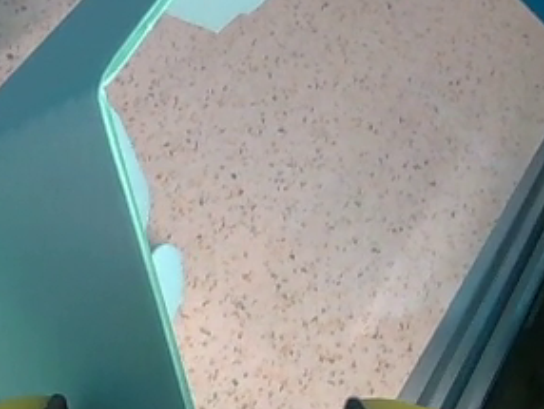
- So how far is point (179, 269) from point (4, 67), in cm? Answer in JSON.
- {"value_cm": 14.6}
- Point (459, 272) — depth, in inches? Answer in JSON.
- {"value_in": 19.3}
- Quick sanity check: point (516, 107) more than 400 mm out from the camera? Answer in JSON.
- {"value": true}
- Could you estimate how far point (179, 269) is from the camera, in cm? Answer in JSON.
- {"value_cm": 39.4}
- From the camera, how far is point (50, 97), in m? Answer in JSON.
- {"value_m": 0.102}
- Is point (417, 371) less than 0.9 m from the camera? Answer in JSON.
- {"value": true}
